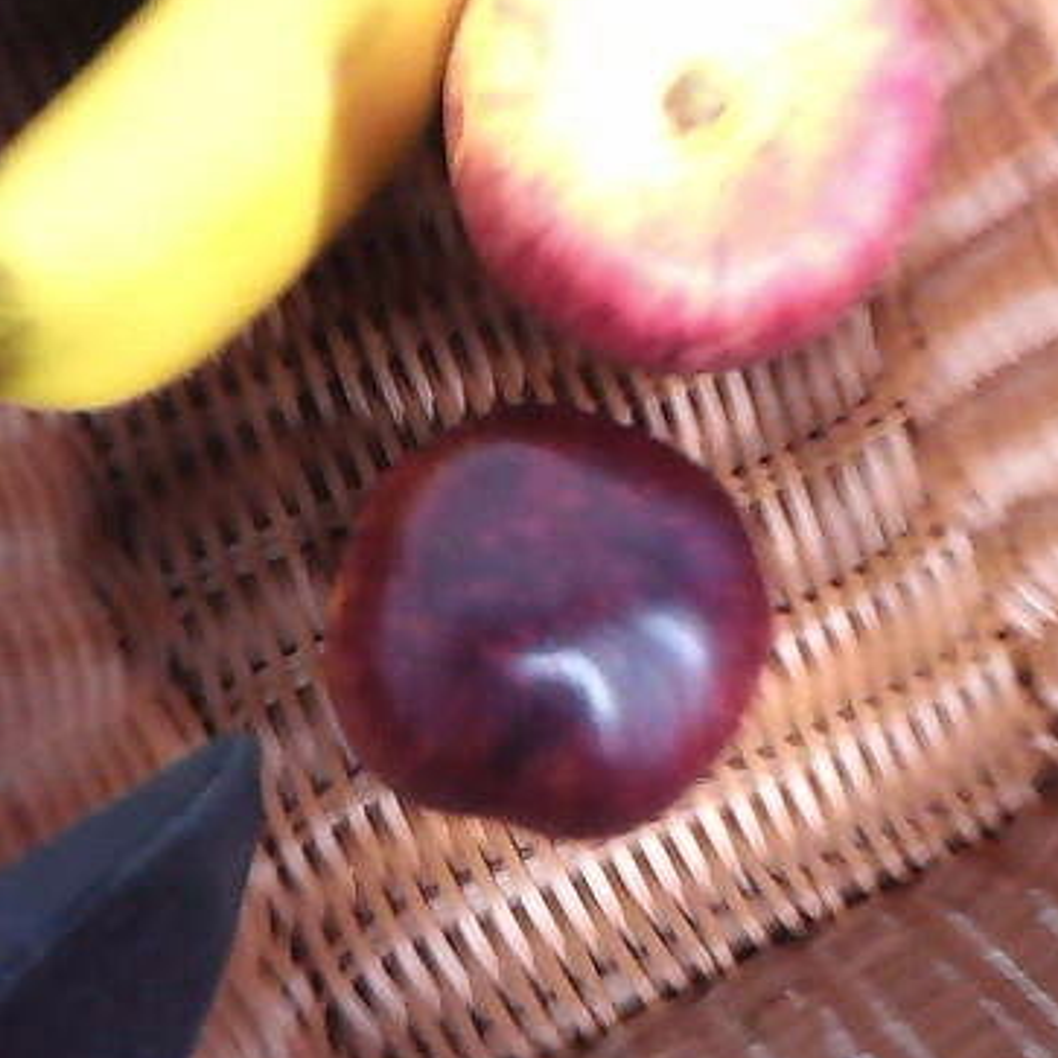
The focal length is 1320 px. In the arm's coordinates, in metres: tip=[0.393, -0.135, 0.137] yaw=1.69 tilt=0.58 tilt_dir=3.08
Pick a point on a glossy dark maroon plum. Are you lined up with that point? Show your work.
Glossy dark maroon plum: at (549, 619)
Going straight down, the gripper lands at: (643, 756)
Error right in the picture ≈ -0.011 m
Error up in the picture ≈ 0.016 m
Picture right, in the arm's axes = (cos(yaw), sin(yaw)) = (cos(1.69), sin(1.69)) = (-0.119, 0.993)
Picture up, in the arm's axes = (-sin(yaw), cos(yaw)) = (-0.993, -0.119)
Move = error right × picture right + error up × picture up = -0.011 × (-0.119, 0.993) + 0.016 × (-0.993, -0.119) = (-0.015, -0.013) m
Target = tip + move = (0.393, -0.135) + (-0.015, -0.013) = (0.378, -0.148) m
Distance to move = √((-0.015)² + (-0.013)²) = 0.01985 m
Lined up (within 0.02 m)? 0.01985 < 0.02, so yes
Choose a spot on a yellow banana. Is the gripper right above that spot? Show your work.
Yellow banana: at (225, 80)
Going straight down, the gripper lands at: (643, 756)
Error right in the picture ≈ -0.056 m
Error up in the picture ≈ 0.090 m
Picture right, in the arm's axes = (cos(yaw), sin(yaw)) = (cos(1.69), sin(1.69)) = (-0.119, 0.993)
Picture up, in the arm's axes = (-sin(yaw), cos(yaw)) = (-0.993, -0.119)
Move = error right × picture right + error up × picture up = -0.056 × (-0.119, 0.993) + 0.090 × (-0.993, -0.119) = (-0.083, -0.066) m
Target = tip + move = (0.393, -0.135) + (-0.083, -0.066) = (0.310, -0.201) m
Distance to move = √((-0.083)² + (-0.066)²) = 0.106 m
Lined up (within 0.02 m)? 0.106 ≥ 0.02, so no
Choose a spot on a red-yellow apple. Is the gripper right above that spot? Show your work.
Red-yellow apple: at (686, 100)
Going straight down, the gripper lands at: (643, 756)
Error right in the picture ≈ 0.005 m
Error up in the picture ≈ 0.082 m
Picture right, in the arm's axes = (cos(yaw), sin(yaw)) = (cos(1.69), sin(1.69)) = (-0.119, 0.993)
Picture up, in the arm's axes = (-sin(yaw), cos(yaw)) = (-0.993, -0.119)
Move = error right × picture right + error up × picture up = 0.005 × (-0.119, 0.993) + 0.082 × (-0.993, -0.119) = (-0.082, -0.005) m
Target = tip + move = (0.393, -0.135) + (-0.082, -0.005) = (0.311, -0.140) m
Distance to move = √((-0.082)² + (-0.005)²) = 0.082 m
Lined up (within 0.02 m)? 0.082 ≥ 0.02, so no
